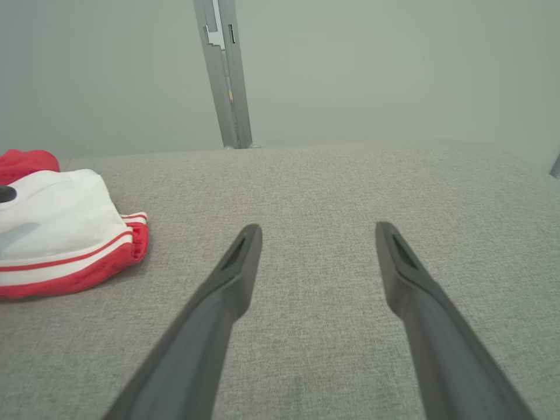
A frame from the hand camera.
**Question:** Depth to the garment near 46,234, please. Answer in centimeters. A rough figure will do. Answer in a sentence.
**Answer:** The z-distance from the camera to the garment near 46,234 is 23 centimeters.

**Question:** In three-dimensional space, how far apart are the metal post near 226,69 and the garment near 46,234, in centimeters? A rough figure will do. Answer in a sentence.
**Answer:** From the metal post near 226,69 to the garment near 46,234 it is 54 centimeters.

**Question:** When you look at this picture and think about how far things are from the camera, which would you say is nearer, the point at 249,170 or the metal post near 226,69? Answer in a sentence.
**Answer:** Between the point at 249,170 and the metal post near 226,69, the one closer to the camera is the point at 249,170.

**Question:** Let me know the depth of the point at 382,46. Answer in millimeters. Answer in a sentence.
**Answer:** The point at 382,46 sits 622 millimeters from the camera.

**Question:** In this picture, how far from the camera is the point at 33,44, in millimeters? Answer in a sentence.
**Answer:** From the viewpoint of this photo, the point at 33,44 is 614 millimeters away.

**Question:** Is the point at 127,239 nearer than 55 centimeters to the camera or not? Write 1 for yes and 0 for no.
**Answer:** 1

